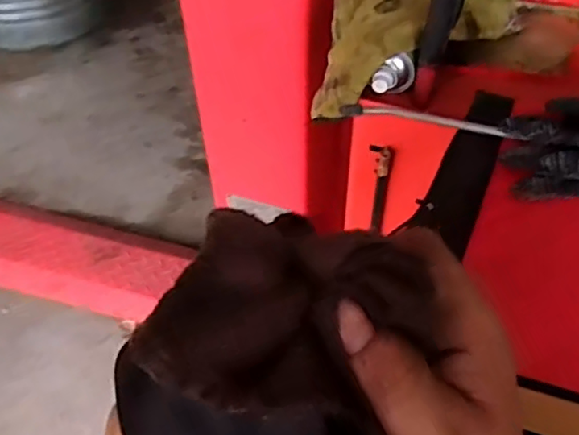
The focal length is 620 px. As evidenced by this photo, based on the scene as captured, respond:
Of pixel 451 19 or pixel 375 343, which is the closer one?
pixel 375 343

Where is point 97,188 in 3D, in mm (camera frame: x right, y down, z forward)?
(-590, -82, 2035)

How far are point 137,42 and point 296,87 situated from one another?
179.0 centimetres

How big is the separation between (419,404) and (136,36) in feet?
8.32

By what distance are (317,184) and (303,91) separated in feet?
0.63

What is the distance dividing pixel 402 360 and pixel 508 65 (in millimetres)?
667

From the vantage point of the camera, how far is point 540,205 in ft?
1.77

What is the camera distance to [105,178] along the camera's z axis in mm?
2059

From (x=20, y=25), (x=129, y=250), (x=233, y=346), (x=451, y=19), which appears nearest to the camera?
(x=233, y=346)

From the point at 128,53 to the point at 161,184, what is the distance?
75.1 centimetres

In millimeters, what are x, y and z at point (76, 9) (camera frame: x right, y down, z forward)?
(-768, -757, 2439)

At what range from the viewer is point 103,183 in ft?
6.72

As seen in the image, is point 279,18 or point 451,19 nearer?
point 451,19

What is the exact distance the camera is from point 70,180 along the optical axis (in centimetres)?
208.4

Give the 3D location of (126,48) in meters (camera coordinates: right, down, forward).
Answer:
(-0.616, -0.647, 2.549)

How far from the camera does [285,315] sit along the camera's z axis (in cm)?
18.4

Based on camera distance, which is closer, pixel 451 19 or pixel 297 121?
pixel 451 19

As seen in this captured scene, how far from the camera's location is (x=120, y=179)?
2.06 metres

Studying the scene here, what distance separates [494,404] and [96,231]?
5.638 ft

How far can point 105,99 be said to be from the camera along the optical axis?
2.50 m

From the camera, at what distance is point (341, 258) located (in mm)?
199

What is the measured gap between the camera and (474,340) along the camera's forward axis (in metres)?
0.21

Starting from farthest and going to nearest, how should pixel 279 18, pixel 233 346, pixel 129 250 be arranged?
pixel 129 250 > pixel 279 18 > pixel 233 346
